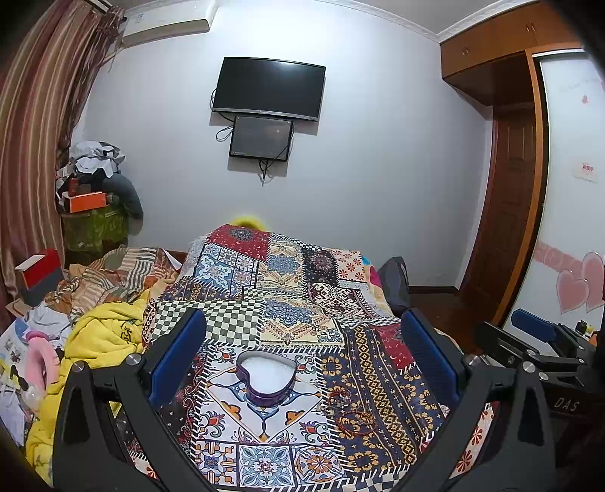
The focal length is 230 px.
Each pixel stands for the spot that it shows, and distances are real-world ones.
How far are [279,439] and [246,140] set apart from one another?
1547mm

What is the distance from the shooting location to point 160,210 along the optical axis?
1.528 meters

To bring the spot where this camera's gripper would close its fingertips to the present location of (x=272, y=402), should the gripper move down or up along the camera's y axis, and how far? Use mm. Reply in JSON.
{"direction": "down", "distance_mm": 204}

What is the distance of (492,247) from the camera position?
1.577 m

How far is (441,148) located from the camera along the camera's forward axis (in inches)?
63.72

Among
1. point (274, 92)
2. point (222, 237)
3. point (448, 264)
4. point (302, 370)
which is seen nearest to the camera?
point (302, 370)

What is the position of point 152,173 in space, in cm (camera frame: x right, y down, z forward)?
(-114.5, -53.3, 142.8)

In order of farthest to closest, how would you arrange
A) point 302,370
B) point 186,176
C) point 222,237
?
point 186,176 > point 222,237 > point 302,370

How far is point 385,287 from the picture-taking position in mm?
1632

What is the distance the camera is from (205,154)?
145.8 centimetres

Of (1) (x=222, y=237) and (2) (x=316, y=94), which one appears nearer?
(1) (x=222, y=237)

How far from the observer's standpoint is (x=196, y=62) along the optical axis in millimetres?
1204

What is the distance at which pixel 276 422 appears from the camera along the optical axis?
259 millimetres

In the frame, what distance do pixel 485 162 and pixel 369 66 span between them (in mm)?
1468

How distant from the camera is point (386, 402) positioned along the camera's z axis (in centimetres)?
31.1

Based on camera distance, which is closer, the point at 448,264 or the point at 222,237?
the point at 222,237

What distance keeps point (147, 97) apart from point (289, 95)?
1.136m

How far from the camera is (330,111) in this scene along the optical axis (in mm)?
1462

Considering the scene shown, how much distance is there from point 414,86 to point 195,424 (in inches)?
88.27

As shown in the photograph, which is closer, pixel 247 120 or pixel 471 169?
pixel 247 120

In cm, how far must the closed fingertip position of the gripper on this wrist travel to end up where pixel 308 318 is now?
39.6

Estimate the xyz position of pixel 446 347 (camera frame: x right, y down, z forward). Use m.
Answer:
(0.059, 0.043, 0.075)

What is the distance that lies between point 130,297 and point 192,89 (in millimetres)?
1459

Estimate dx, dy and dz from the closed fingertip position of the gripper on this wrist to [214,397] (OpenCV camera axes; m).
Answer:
(-0.135, 0.198, 0.145)

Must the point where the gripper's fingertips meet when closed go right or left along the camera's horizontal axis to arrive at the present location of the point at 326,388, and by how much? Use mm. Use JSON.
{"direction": "right", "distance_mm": 39}

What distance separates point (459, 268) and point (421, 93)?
1.742m

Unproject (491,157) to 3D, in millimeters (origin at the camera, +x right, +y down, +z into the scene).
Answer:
(1857, -851, 1608)
